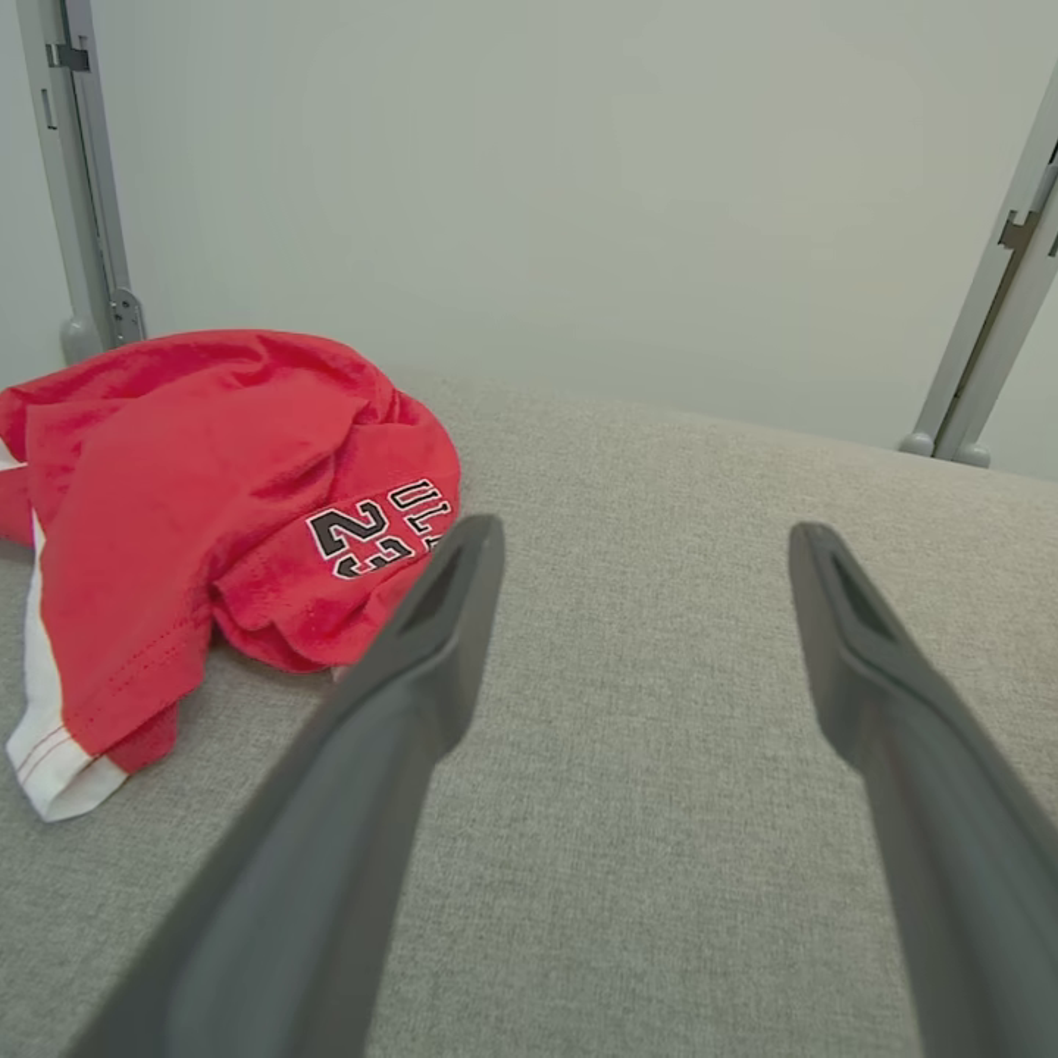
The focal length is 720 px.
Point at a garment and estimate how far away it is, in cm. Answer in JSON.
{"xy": [215, 472], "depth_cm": 26.3}
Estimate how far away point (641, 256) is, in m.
0.780
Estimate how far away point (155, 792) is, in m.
0.202
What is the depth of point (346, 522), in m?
0.281
